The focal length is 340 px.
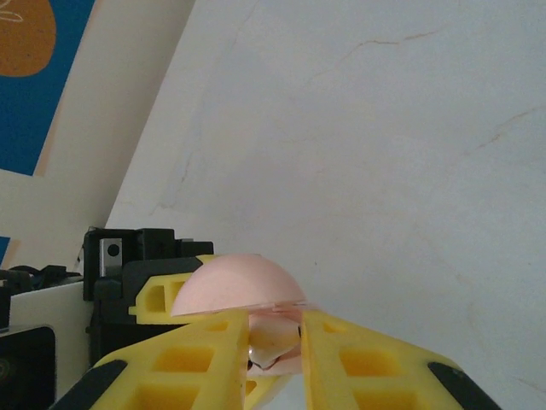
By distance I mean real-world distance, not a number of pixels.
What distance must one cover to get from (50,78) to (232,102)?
346mm

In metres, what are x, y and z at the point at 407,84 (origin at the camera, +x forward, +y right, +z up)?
(0.280, 0.114, 0.102)

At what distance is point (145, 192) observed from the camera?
560 millimetres

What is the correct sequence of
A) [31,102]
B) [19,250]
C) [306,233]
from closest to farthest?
[306,233]
[31,102]
[19,250]

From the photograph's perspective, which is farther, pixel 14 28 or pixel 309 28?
pixel 14 28

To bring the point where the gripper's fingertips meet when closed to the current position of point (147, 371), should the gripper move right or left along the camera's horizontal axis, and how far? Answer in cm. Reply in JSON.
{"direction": "left", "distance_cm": 2.4}

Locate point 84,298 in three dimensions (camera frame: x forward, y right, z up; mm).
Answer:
(160, -90, -45)

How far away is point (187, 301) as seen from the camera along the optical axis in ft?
0.352

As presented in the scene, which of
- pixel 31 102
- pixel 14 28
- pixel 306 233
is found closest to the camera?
pixel 306 233

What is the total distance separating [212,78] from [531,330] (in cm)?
46.2

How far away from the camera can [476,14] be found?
254 millimetres

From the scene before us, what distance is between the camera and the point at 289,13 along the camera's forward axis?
1.329 ft

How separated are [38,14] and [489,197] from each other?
2.159ft

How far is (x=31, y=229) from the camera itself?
61.9 cm

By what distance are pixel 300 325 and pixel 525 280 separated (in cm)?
17.9

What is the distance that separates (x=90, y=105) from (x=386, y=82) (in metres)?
0.540

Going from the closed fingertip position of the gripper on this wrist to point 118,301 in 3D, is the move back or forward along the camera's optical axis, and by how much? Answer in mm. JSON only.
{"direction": "forward", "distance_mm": 55}

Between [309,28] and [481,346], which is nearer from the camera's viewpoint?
[481,346]

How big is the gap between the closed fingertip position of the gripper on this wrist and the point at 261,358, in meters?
0.011

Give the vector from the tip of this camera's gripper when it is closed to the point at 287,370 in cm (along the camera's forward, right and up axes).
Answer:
(1.4, 0.4, -2.0)

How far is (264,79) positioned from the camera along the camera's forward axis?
40.9 cm

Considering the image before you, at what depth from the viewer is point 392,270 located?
0.840ft

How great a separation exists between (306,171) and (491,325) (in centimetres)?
19.6

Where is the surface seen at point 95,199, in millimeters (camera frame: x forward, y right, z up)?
(676, -355, 11)

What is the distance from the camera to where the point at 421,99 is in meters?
0.269

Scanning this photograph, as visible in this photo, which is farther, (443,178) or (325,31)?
(325,31)

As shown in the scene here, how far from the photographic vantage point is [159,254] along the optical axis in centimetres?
15.9
